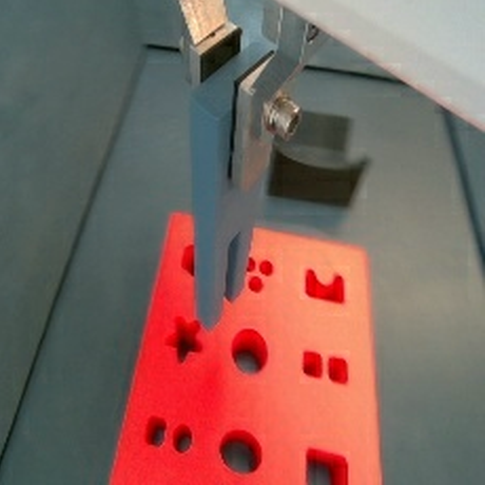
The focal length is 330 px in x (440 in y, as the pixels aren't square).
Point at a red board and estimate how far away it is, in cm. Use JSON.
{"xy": [285, 384], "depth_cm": 31.5}
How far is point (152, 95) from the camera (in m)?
0.572
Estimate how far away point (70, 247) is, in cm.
43.2
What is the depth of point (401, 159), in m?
0.506
